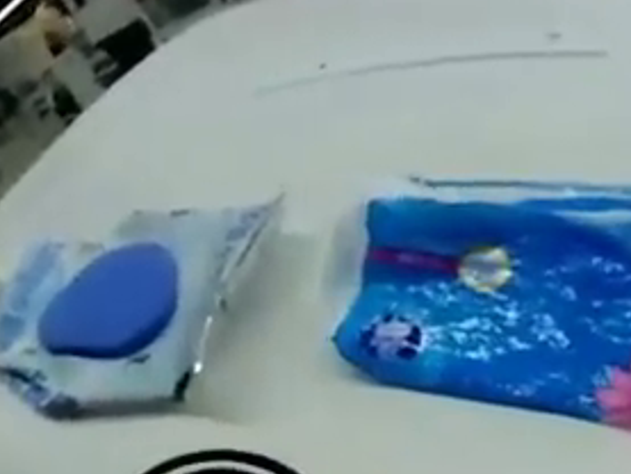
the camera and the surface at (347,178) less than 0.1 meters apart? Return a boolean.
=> False
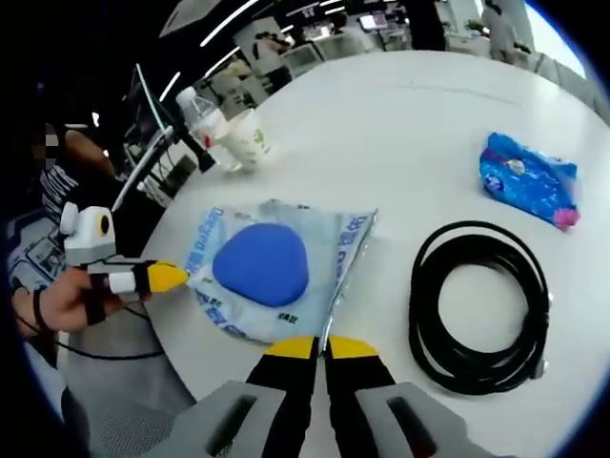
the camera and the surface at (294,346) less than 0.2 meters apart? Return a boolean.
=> True
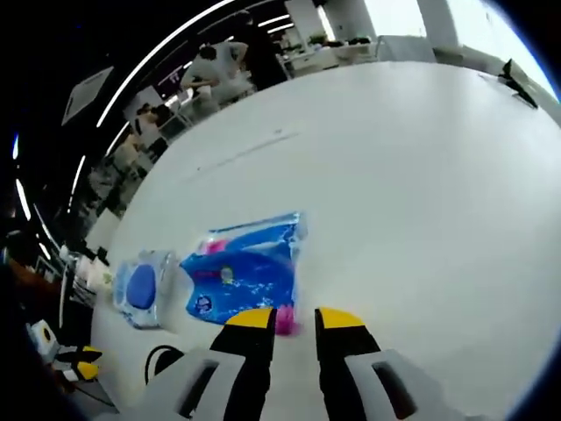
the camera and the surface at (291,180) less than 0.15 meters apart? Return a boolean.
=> False
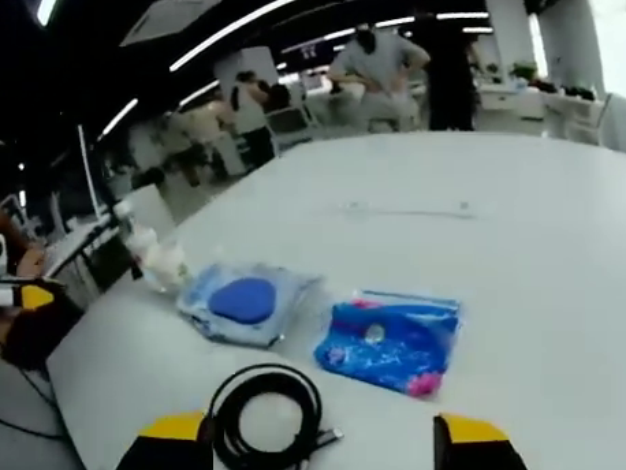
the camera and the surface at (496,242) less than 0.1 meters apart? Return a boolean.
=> False
